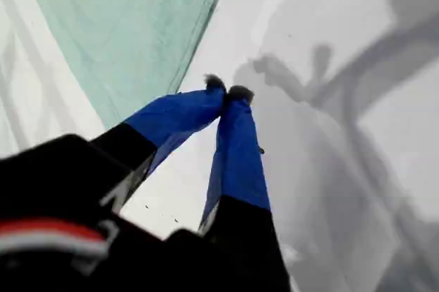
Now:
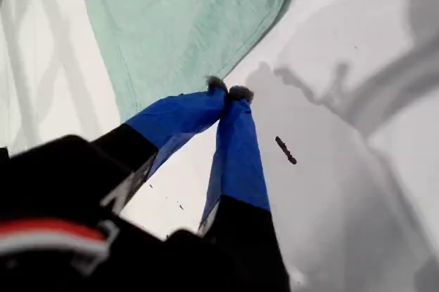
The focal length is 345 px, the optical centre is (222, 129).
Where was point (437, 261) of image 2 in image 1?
[402, 214]
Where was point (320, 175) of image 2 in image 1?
[285, 157]
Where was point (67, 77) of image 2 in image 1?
[57, 120]
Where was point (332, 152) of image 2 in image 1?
[292, 133]
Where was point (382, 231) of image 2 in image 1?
[349, 197]
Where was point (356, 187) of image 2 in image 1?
[318, 160]
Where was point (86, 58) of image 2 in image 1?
[70, 98]
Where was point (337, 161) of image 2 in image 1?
[297, 140]
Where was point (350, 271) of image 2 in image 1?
[330, 244]
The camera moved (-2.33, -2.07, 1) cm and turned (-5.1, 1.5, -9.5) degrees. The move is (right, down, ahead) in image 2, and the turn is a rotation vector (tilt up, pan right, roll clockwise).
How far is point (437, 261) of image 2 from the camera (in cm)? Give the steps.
In image 1: (402, 214)
Lens distortion: small
Corrected for the turn = (402, 214) rotated by (5.1, -1.5, 9.5) degrees = (374, 208)
Disparity in x = 374 - 437 = -63 px
Pixels from centre = 374 - 222 = 152 px
Depth = (focal length · move right - pixels from centre · move ahead) / disparity = (345 · (-2.33) - 152 · 1) / (-63) = (-803.85 - 152) / (-63) = -955.85 / (-63) = 15.2 cm
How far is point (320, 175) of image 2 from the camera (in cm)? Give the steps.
In image 1: (285, 157)
Lens distortion: small
Corrected for the turn = (285, 157) rotated by (5.1, -1.5, 9.5) degrees = (273, 135)
Disparity in x = 273 - 320 = -47 px
Pixels from centre = 273 - 222 = 51 px
Depth = (focal length · move right - pixels from centre · move ahead) / disparity = (345 · (-2.33) - 51 · 1) / (-47) = (-803.85 - 51) / (-47) = -854.85 / (-47) = 18.2 cm
